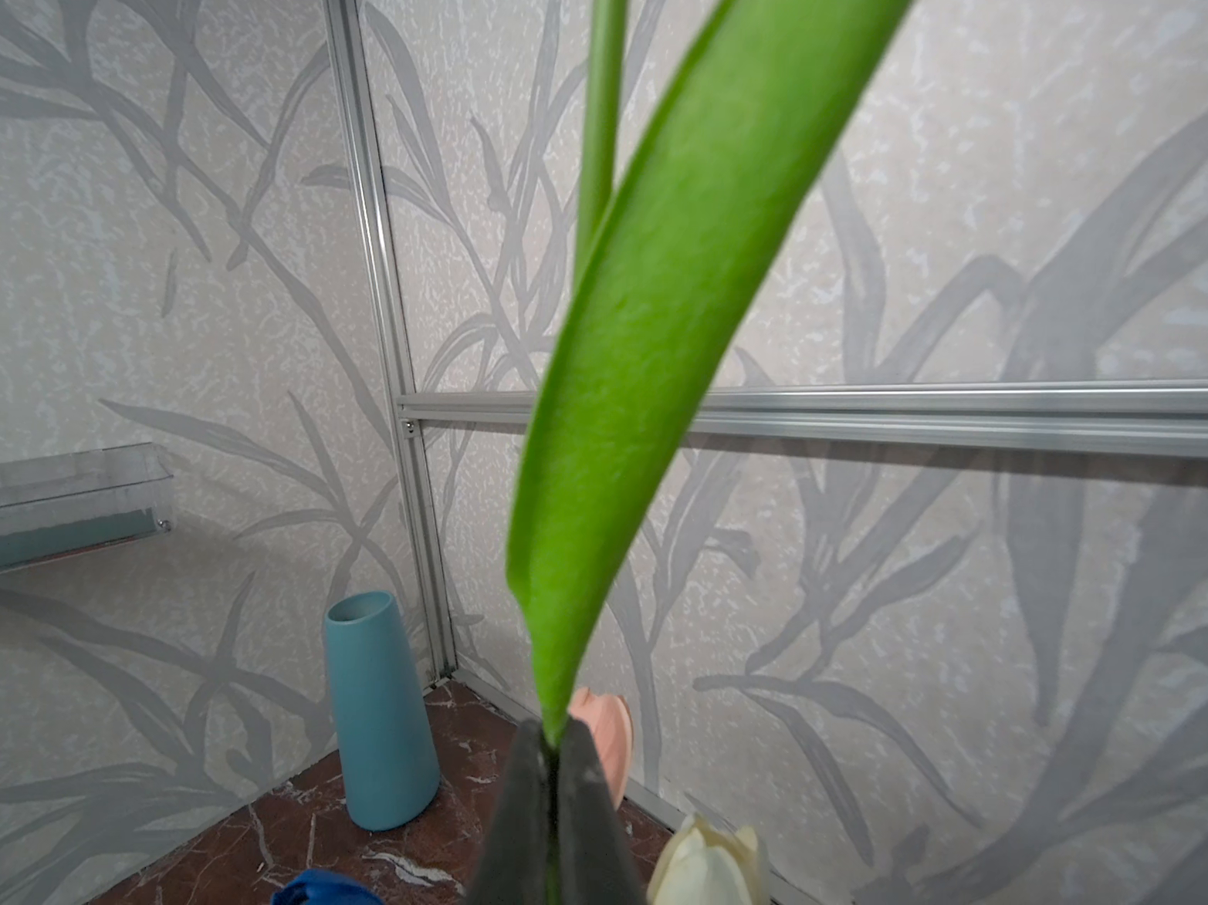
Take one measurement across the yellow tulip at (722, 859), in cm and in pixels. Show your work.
Actual size ~ 3.2 cm
Edge pixels: (659, 859), (766, 859)
Apparent size = 766 - 659 = 107 px
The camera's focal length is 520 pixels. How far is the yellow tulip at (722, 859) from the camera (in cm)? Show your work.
Depth = focal length * actual size / apparent size = 520 * 3.2 / 107 = 15.6 cm
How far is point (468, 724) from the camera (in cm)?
68.3
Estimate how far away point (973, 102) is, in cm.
28.4
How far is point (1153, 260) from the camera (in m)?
0.250
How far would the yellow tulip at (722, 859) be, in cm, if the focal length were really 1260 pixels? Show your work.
Depth = focal length * actual size / apparent size = 1260 * 3.2 / 107 = 37.7 cm
